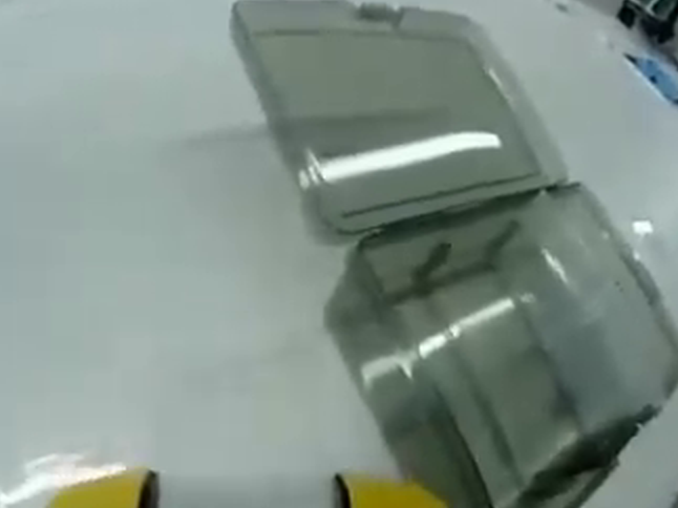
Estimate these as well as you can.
What's the depth of the surface at x=248, y=343 in this frame, in centimetres? Reply in plain English.
Answer: The camera sees the surface at x=248, y=343 at a depth of 16.7 cm.
Which one is closer to the lens, the surface at x=82, y=99 or the surface at x=276, y=429, in this image? Reply in plain English.
Answer: Out of the surface at x=82, y=99 and the surface at x=276, y=429, closest to the camera is the surface at x=276, y=429.
I'm trying to figure out if the surface at x=280, y=236 or the surface at x=154, y=320 is closer to the camera. Which? Reply in plain English.
Answer: Comparing the surface at x=280, y=236 with the surface at x=154, y=320, the nearer to the camera is the surface at x=154, y=320.
What's the camera depth reading for the surface at x=215, y=89, in centimetres? Reply in plain English.
Answer: The surface at x=215, y=89 has a depth from the camera of 25.4 cm.
Estimate the distance between the camera and the surface at x=28, y=74. Give it in centimetres. Reply in plain English.
Answer: The distance between the lens and the surface at x=28, y=74 is 22.5 cm.
How far apart are the surface at x=276, y=429 and the surface at x=28, y=74 in real space, point to point, in centimetres? Reply in plain English.
Answer: The distance from the surface at x=276, y=429 to the surface at x=28, y=74 is 26.7 cm.
Next, the distance between the surface at x=154, y=320 and the surface at x=215, y=89. Give it in centimetres. Reply in plain English.
Answer: The distance separating the surface at x=154, y=320 and the surface at x=215, y=89 is roughly 15.9 cm.
